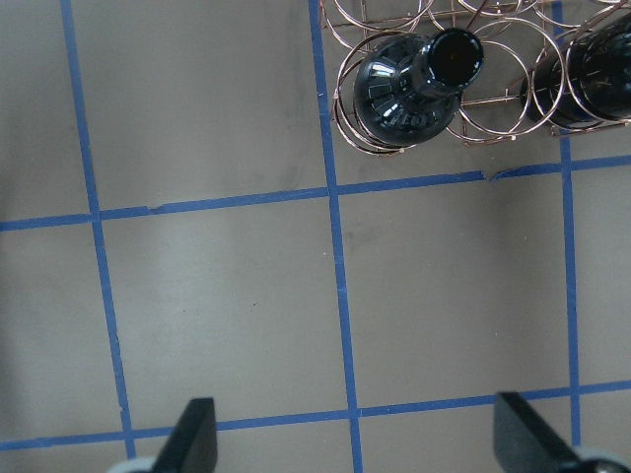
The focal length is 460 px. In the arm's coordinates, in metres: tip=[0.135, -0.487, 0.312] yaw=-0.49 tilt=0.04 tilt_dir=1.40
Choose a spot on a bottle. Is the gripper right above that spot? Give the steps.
Bottle: at (412, 79)
Where the gripper would land: (334, 276)
Gap right in the picture ~ 0.041 m
Gap up in the picture ~ 0.140 m
Picture right, in the arm's axes = (cos(yaw), sin(yaw)) = (cos(-0.49), sin(-0.49)) = (0.882, -0.471)
Picture up, in the arm's axes = (-sin(yaw), cos(yaw)) = (0.471, 0.882)
Move = gap right * picture right + gap up * picture up = 0.041 * (0.882, -0.471) + 0.140 * (0.471, 0.882) = (0.102, 0.104) m
New position = tip + move = (0.135, -0.487) + (0.102, 0.104) = (0.237, -0.383) m
Distance to move = sqrt(0.102**2 + 0.104**2) = 0.146 m
Lined up (within 0.02 m)? 0.146 >= 0.02, so no
